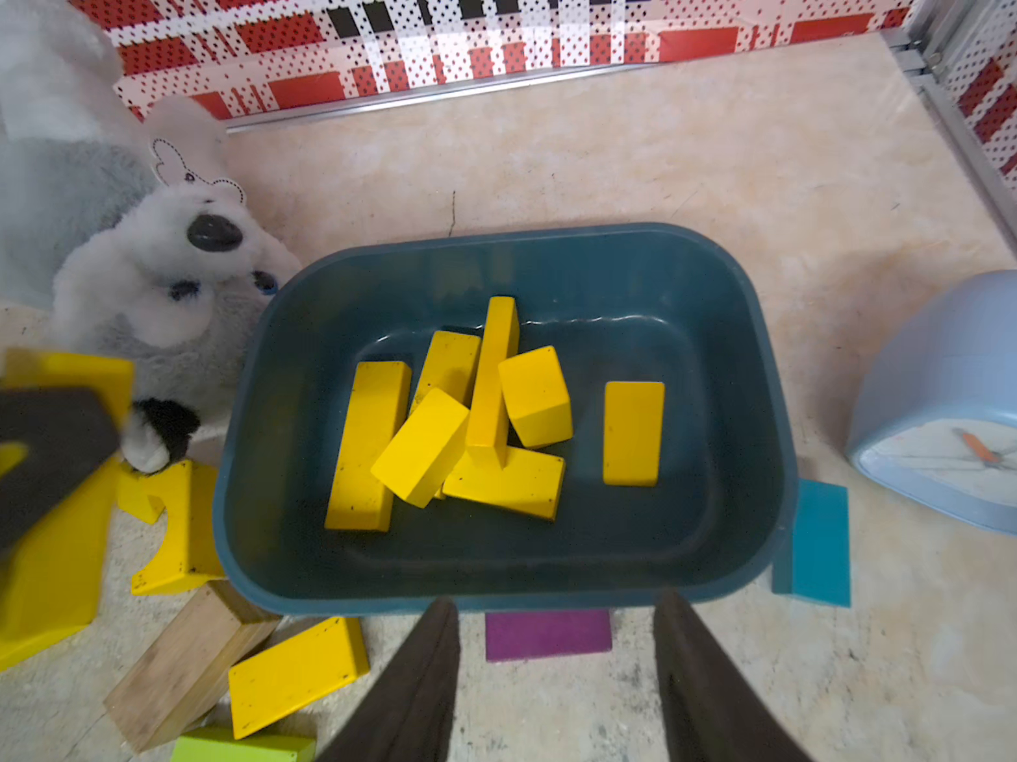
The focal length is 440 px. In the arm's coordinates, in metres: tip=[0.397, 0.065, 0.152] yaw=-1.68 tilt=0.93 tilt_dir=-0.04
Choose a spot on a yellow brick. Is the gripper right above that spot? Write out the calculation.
Yellow brick: at (632, 398)
Spot straight below the gripper: (577, 625)
Error right in the picture ≈ 0.030 m
Error up in the picture ≈ 0.095 m
Picture right, in the arm's axes = (cos(yaw), sin(yaw)) = (cos(-1.68), sin(-1.68)) = (-0.109, -0.994)
Picture up, in the arm's axes = (-sin(yaw), cos(yaw)) = (0.994, -0.109)
Move = error right · picture right + error up · picture up = 0.030 · (-0.109, -0.994) + 0.095 · (0.994, -0.109) = (0.091, -0.040) m
New position = tip + move = (0.397, 0.065) + (0.091, -0.040) = (0.488, 0.025) m
Distance to move = √(0.091² + (-0.040)²) = 0.099 m
Lined up (within 0.02 m)? 0.099 ≥ 0.02, so no
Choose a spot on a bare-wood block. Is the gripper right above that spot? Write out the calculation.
Bare-wood block: at (173, 685)
Spot straight below the gripper: (577, 625)
Error right in the picture ≈ -0.181 m
Error up in the picture ≈ -0.024 m
Picture right, in the arm's axes = (cos(yaw), sin(yaw)) = (cos(-1.68), sin(-1.68)) = (-0.109, -0.994)
Picture up, in the arm's axes = (-sin(yaw), cos(yaw)) = (0.994, -0.109)
Move = error right · picture right + error up · picture up = -0.181 · (-0.109, -0.994) + (-0.024) · (0.994, -0.109) = (-0.004, 0.183) m
New position = tip + move = (0.397, 0.065) + (-0.004, 0.183) = (0.393, 0.248) m
Distance to move = √((-0.004)² + 0.183²) = 0.183 m
Lined up (within 0.02 m)? 0.183 ≥ 0.02, so no
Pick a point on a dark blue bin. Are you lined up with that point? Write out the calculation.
Dark blue bin: at (640, 301)
Spot straight below the gripper: (577, 625)
Error right in the picture ≈ 0.041 m
Error up in the picture ≈ 0.162 m
Picture right, in the arm's axes = (cos(yaw), sin(yaw)) = (cos(-1.68), sin(-1.68)) = (-0.109, -0.994)
Picture up, in the arm's axes = (-sin(yaw), cos(yaw)) = (0.994, -0.109)
Move = error right · picture right + error up · picture up = 0.041 · (-0.109, -0.994) + 0.162 · (0.994, -0.109) = (0.157, -0.058) m
New position = tip + move = (0.397, 0.065) + (0.157, -0.058) = (0.554, 0.007) m
Distance to move = √(0.157² + (-0.058)²) = 0.167 m
Lined up (within 0.02 m)? 0.167 ≥ 0.02, so no
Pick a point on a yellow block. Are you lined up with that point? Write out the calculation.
Yellow block: at (315, 663)
Spot straight below the gripper: (577, 625)
Error right in the picture ≈ -0.125 m
Error up in the picture ≈ -0.017 m
Picture right, in the arm's axes = (cos(yaw), sin(yaw)) = (cos(-1.68), sin(-1.68)) = (-0.109, -0.994)
Picture up, in the arm's axes = (-sin(yaw), cos(yaw)) = (0.994, -0.109)
Move = error right · picture right + error up · picture up = -0.125 · (-0.109, -0.994) + (-0.017) · (0.994, -0.109) = (-0.003, 0.126) m
New position = tip + move = (0.397, 0.065) + (-0.003, 0.126) = (0.394, 0.191) m
Distance to move = √((-0.003)² + 0.126²) = 0.126 m
Lined up (within 0.02 m)? 0.126 ≥ 0.02, so no
